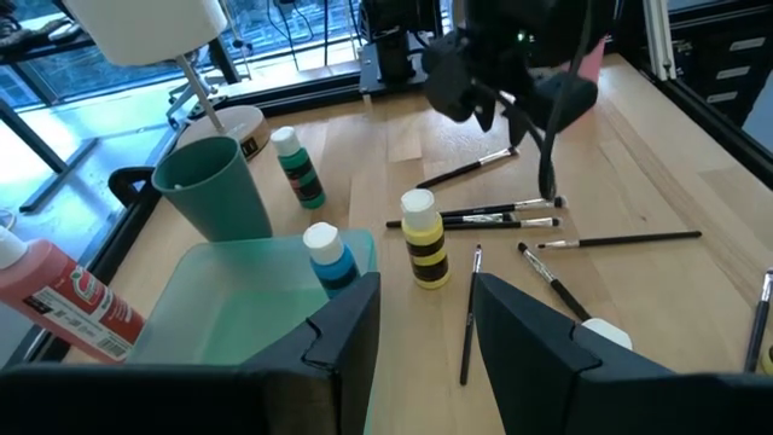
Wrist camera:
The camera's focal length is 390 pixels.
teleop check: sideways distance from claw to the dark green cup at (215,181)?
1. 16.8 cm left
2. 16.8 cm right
1. 16.8 cm left
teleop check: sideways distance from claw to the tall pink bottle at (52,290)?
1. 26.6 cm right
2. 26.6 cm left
2. 26.6 cm left
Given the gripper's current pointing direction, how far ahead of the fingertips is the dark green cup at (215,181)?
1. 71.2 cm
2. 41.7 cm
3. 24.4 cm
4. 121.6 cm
3. 24.4 cm
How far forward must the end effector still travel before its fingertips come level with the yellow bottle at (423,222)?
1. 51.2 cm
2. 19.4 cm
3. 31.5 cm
2. 19.4 cm
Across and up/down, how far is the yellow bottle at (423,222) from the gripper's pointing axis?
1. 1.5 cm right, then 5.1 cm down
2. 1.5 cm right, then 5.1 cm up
1. 1.5 cm right, then 5.1 cm down
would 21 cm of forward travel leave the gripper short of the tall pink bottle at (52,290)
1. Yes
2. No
2. No
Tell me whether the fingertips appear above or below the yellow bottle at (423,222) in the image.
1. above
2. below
2. below
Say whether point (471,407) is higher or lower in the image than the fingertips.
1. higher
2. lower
2. lower
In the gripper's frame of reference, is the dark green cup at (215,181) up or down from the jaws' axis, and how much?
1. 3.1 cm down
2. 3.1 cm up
1. 3.1 cm down
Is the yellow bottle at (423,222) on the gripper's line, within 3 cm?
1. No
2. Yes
1. No
